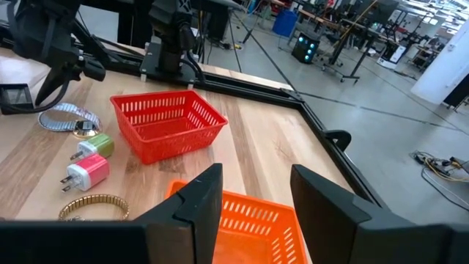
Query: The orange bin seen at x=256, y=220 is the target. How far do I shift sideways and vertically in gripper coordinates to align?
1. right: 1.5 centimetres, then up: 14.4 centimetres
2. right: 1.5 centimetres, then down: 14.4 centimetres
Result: 2
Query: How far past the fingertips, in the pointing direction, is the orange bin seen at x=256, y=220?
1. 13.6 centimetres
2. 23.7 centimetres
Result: 1
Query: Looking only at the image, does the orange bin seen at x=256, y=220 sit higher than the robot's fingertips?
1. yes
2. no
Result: 2
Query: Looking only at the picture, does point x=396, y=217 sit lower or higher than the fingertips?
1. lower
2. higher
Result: 1
